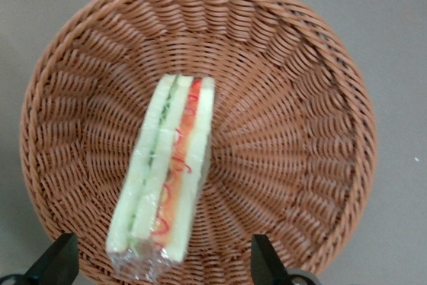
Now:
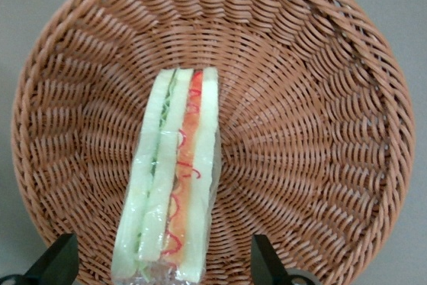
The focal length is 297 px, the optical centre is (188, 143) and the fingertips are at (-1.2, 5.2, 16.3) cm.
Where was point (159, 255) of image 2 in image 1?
[149, 235]
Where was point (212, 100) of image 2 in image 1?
[207, 106]
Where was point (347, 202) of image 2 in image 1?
[316, 208]
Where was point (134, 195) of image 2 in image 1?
[132, 182]
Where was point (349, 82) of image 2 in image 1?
[327, 104]
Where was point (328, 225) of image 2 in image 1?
[297, 228]
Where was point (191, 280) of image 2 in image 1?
[174, 259]
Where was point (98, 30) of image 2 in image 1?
[112, 33]
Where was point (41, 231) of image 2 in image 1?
[38, 209]
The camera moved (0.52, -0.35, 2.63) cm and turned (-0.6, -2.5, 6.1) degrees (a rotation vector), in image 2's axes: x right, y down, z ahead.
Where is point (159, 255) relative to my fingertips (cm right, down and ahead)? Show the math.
Match in image 1: (149, 235)
Lens distortion: small
Without the rotation = (149, 235) rotated by (0.6, 2.5, -6.1) degrees = (172, 234)
Shift in y = 234 − 255 = -21 px
Pixels from centre = 234 − 143 = 91 px
Depth = (focal length × move down − pixels from centre × move ahead) / shift = (297 × (-0.35) − 91 × 2.63) / (-21) = (-103.95 − 239.33) / (-21) = -343.28 / (-21) = 16.3 cm
Right of the camera = (x − centre x) × depth / focal length = (159 − 188) × 16.3 / 297 = -1.6 cm
Down from the camera = (y − centre y) × depth / focal length = (255 − 143) × 16.3 / 297 = 6.1 cm
Offset = (right, down, depth) − fingertips = (-1.6, 6.1, 16.3) − (-1.2, 5.2, 16.3) = (-0.4, 0.9, 0.0) cm
If I closed now, would that point be between the fingertips? yes
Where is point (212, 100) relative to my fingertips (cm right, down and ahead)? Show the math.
Match in image 1: (207, 106)
Lens distortion: small
Without the rotation = (207, 106) rotated by (0.6, 2.5, -6.1) degrees = (216, 100)
Shift in x = 216 − 212 = 4 px, too small to triangulate
Depth by eye ≈ 20.6 cm
Right of the camera = (x − centre x) × depth / focal length = (212 − 188) × 20.6 / 297 = 1.7 cm
Down from the camera = (y − centre y) × depth / focal length = (100 − 143) × 20.6 / 297 = -3.0 cm
Offset = (right, down, depth) − fingertips = (1.7, -3.0, 20.6) − (-1.2, 5.2, 16.3) = (2.9, -8.2, 4.3) cm
If I closed now, would that point be between the fingertips? no
